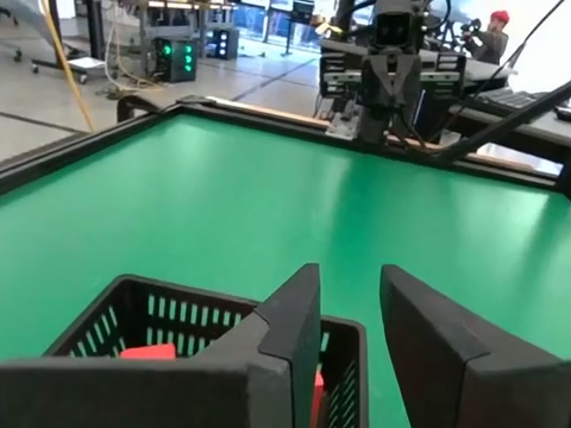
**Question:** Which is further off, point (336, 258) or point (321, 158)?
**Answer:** point (321, 158)

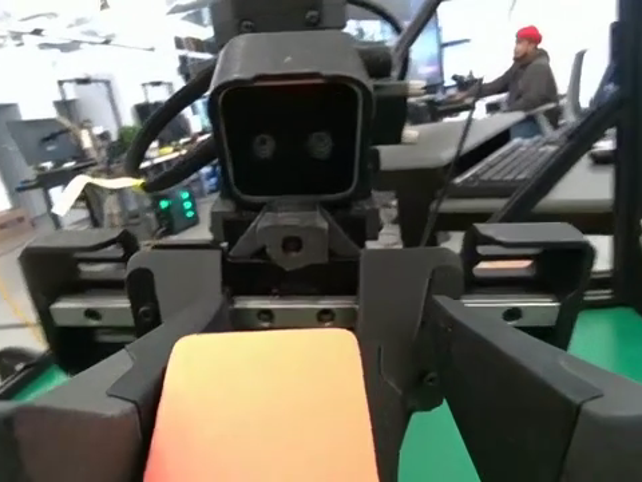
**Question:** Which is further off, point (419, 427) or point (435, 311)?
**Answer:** point (419, 427)

